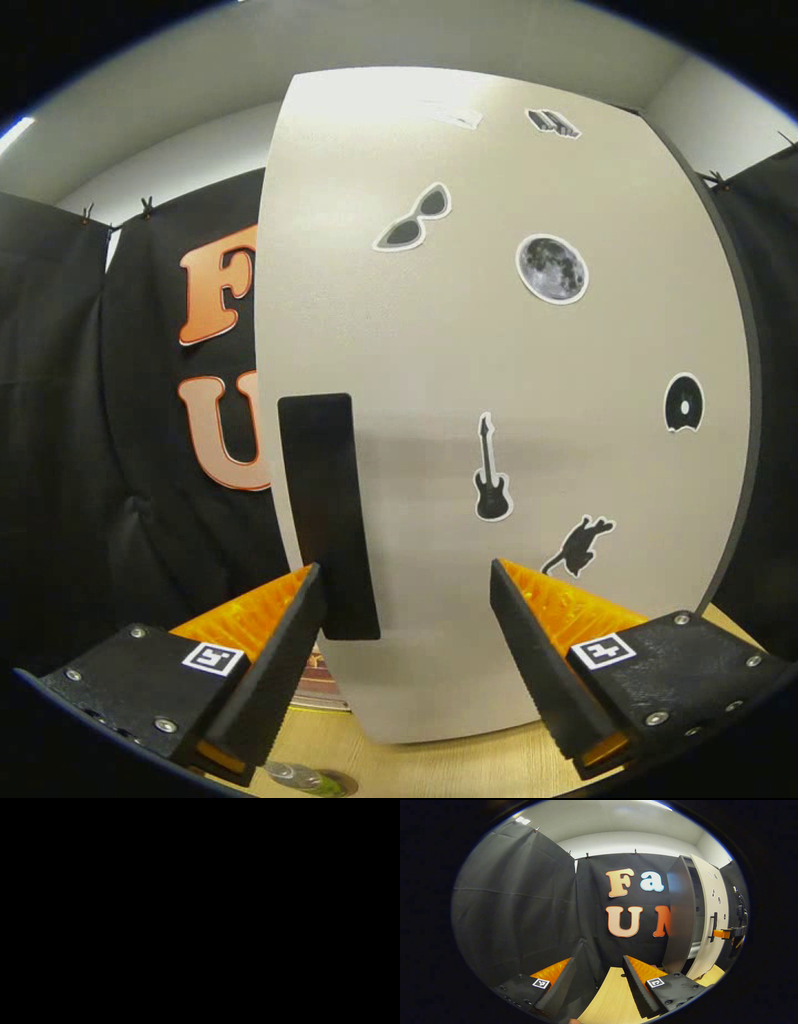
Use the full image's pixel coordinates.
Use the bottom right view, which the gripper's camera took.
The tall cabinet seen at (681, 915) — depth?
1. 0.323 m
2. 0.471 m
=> 2.
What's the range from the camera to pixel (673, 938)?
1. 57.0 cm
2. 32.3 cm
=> 1.
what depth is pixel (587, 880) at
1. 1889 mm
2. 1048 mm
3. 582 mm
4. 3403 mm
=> 2.
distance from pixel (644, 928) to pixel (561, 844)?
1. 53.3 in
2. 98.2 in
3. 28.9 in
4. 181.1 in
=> 2.
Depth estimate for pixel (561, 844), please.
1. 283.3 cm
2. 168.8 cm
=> 2.
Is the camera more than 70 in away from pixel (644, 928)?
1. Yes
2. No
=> 2.
